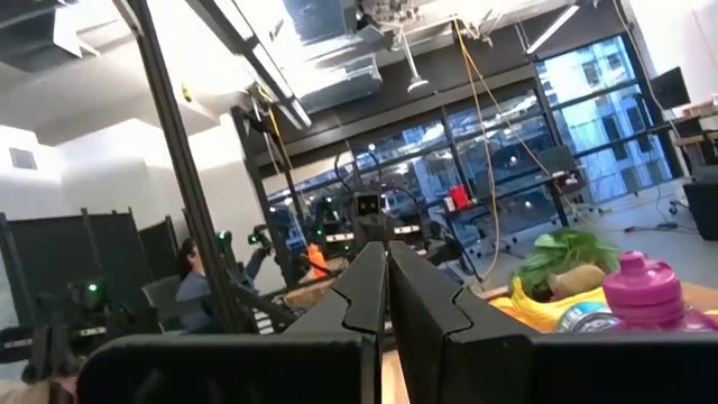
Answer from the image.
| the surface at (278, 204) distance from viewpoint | 4.46 m. |
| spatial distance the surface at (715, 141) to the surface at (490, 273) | 2.20 m. |
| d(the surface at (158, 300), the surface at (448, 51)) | 4.40 m. |
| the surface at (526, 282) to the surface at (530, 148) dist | 4.52 m. |
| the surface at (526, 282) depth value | 0.74 m. |
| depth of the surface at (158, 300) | 2.40 m. |
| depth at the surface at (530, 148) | 4.75 m. |
